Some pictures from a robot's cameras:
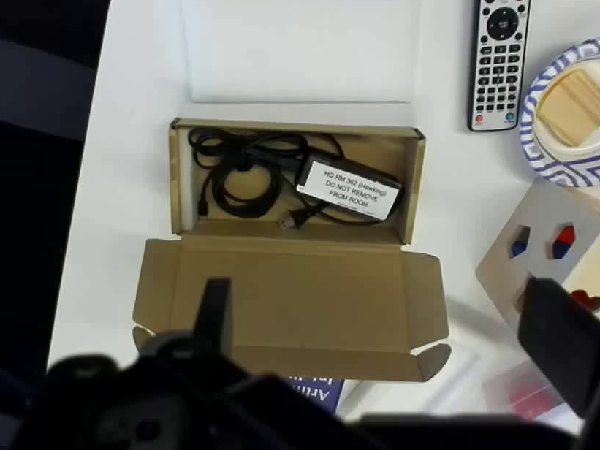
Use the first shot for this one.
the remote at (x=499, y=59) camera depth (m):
0.54
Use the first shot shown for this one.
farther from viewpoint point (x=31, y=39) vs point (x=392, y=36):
point (x=31, y=39)
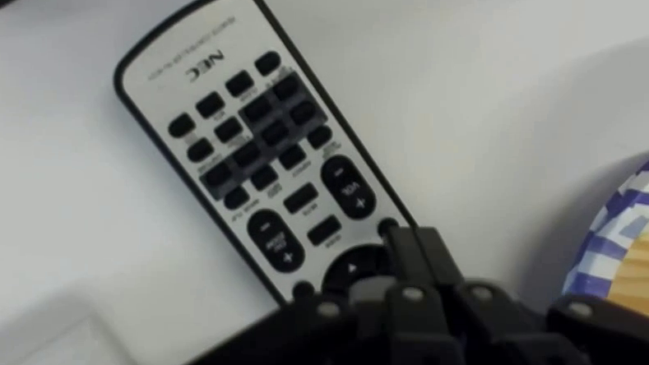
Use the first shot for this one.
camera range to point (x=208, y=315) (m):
0.13
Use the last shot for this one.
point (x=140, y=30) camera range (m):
0.19
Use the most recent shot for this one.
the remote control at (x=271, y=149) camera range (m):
0.18
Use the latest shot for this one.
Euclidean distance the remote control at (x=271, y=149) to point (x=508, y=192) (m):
0.09
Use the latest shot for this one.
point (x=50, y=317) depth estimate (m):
0.19
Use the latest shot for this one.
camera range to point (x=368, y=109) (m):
0.21
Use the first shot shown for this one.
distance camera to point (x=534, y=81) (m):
0.54
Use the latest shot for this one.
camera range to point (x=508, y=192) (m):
0.22
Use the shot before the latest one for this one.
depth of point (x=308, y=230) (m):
0.61
